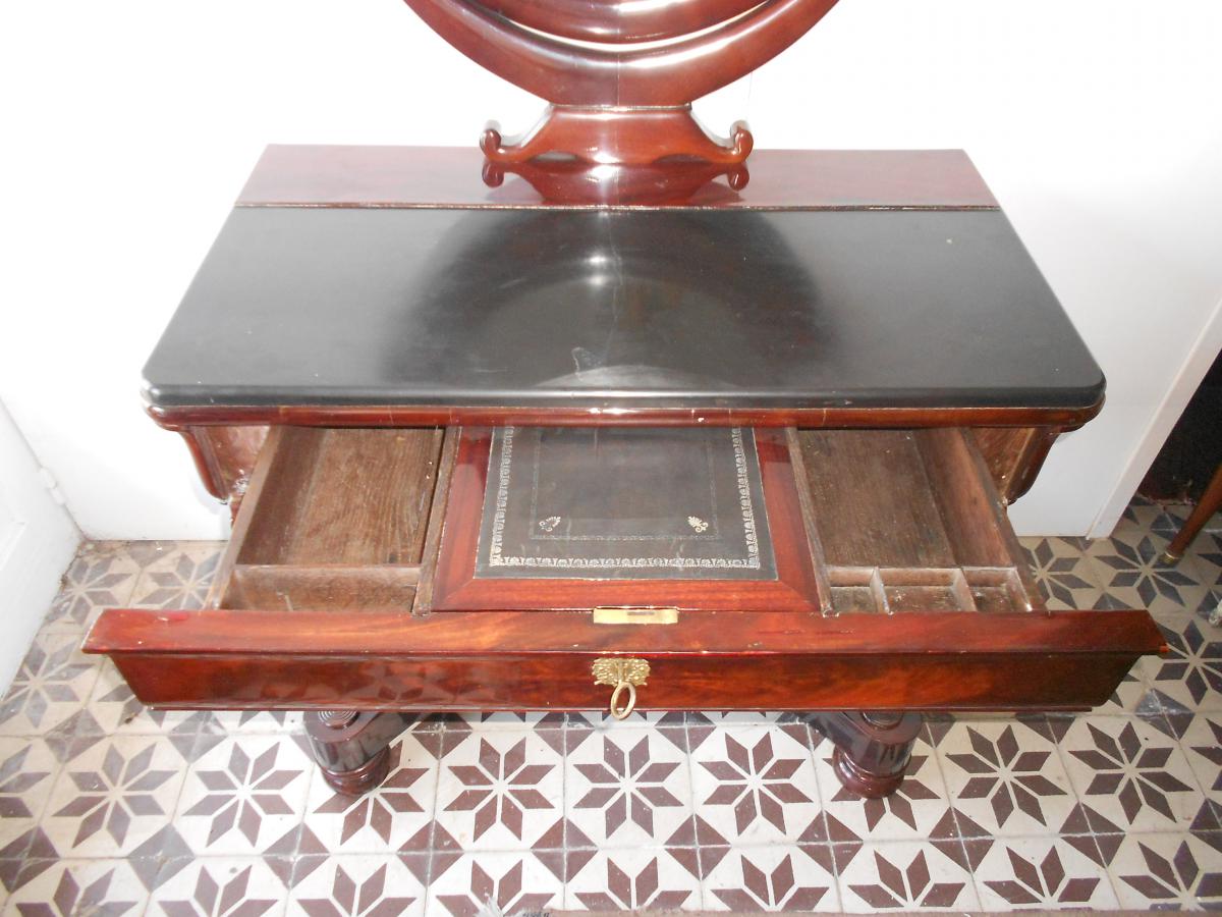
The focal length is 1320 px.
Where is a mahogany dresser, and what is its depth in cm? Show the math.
Location: (621, 447)
Edge pixels: (152, 411), (1075, 426)
Size in pixels = sqrt((1075 - 152)**2 + (426 - 411)**2) = 923 px
Actual size ~ 89.0 cm
Distance = focal length * actual size / size in pixels = 1320 * 89.0 / 923 = 127.3 cm
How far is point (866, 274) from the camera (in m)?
1.331
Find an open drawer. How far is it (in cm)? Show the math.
Location: (399, 647)
Edge pixels: (99, 617), (1148, 617)
Size in pixels = 1148 - 99 = 1049 px
Actual size ~ 96.4 cm
Distance = focal length * actual size / size in pixels = 1320 * 96.4 / 1049 = 121.3 cm
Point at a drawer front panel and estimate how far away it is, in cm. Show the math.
Location: (576, 641)
Edge pixels: (86, 648), (1156, 648)
Size in pixels = 1156 - 86 = 1070 px
Actual size ~ 95.1 cm
Distance = focal length * actual size / size in pixels = 1320 * 95.1 / 1070 = 117.3 cm
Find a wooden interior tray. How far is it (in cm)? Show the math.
Location: (625, 522)
Edge pixels: (446, 519), (801, 522)
Size in pixels = sqrt((801 - 446)**2 + (522 - 519)**2) = 355 px
Actual size ~ 34.1 cm
Distance = focal length * actual size / size in pixels = 1320 * 34.1 / 355 = 126.8 cm
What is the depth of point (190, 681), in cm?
118.8
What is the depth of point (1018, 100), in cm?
152.9
